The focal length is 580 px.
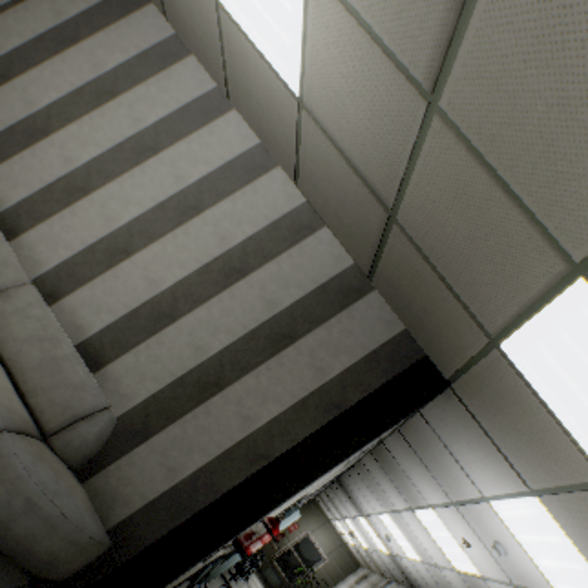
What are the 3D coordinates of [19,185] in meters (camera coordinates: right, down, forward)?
(-2.28, -0.86, 4.98)

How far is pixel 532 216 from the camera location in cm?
268

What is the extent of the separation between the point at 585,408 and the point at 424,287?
127cm

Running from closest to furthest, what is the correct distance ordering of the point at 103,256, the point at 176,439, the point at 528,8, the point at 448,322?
the point at 528,8
the point at 448,322
the point at 176,439
the point at 103,256

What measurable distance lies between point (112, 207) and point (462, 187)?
302 cm

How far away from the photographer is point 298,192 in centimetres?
501

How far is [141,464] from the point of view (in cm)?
412

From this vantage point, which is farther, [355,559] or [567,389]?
[355,559]

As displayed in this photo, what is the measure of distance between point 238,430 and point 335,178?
6.30 ft

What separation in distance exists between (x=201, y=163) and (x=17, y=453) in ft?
9.19

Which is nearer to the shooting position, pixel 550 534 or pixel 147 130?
pixel 550 534

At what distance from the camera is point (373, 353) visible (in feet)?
14.7

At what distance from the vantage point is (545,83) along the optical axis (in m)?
2.26

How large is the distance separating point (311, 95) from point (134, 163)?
187 centimetres

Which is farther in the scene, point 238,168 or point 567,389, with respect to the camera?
point 238,168

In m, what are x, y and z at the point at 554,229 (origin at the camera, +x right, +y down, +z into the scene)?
(1.09, -0.25, 2.58)

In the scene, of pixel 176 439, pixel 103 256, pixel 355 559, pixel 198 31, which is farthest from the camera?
pixel 355 559

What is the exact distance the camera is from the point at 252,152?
515 centimetres

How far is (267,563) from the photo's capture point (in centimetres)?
2003

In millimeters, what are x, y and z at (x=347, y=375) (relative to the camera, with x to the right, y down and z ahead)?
(407, 641, 4422)

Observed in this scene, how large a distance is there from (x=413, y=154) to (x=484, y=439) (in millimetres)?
2277

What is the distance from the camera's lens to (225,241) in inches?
190

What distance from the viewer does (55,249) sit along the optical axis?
15.7ft
